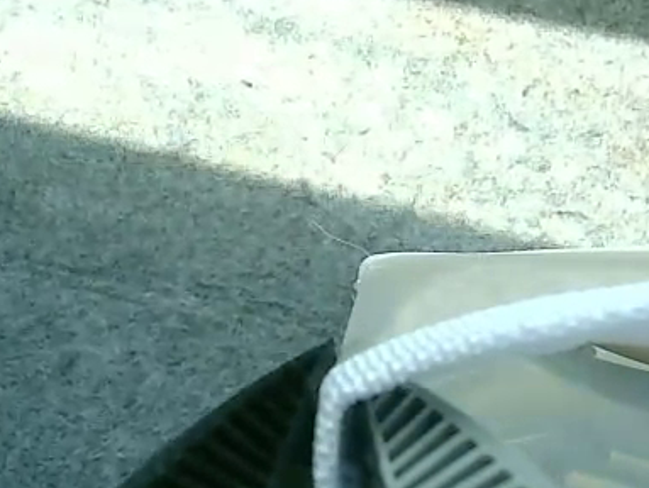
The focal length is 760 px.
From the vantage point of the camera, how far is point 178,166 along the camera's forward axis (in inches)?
12.31

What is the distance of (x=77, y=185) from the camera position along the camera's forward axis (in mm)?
313

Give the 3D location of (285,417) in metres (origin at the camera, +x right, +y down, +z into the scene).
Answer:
(-0.006, 0.027, 0.118)

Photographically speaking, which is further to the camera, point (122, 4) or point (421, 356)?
point (122, 4)

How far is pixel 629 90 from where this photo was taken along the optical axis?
0.31m

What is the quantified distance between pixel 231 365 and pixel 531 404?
113 millimetres

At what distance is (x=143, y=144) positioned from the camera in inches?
12.43

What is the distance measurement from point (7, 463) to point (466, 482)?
242 millimetres

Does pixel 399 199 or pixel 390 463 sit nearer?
pixel 390 463

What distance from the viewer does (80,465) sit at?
0.953 ft

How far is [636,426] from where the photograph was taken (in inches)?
10.29

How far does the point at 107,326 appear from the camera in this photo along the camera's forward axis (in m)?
0.30

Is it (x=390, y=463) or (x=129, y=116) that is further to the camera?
(x=129, y=116)

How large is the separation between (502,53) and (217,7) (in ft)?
0.40

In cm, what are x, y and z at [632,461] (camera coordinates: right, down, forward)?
(10.6, 7.5, 25.8)

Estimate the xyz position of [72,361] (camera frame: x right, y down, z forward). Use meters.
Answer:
(-0.097, 0.045, 0.299)

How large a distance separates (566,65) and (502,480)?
0.827 feet

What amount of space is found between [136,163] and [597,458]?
20.9 cm

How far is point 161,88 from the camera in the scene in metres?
0.32

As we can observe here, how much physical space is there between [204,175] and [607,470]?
0.19 metres

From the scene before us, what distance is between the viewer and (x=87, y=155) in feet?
1.04
